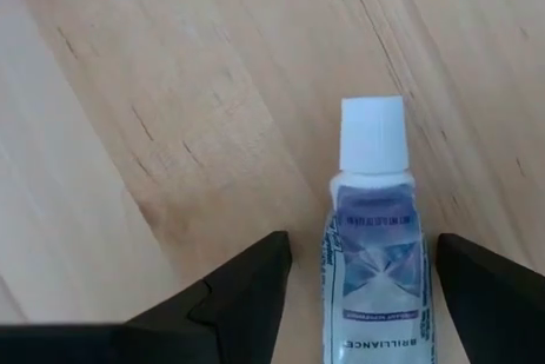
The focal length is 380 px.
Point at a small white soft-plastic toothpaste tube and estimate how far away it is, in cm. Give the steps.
Location: (378, 329)
Edges: (323, 245), (425, 245)
Size in pixels = 425 - 323 = 102 px
Actual size ≈ 2.3 cm
Depth = focal length × actual size / size in pixels = 380 × 2.3 / 102 = 8.6 cm
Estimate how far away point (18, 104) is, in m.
0.099
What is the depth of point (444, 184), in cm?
9.9
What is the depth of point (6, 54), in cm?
9.8
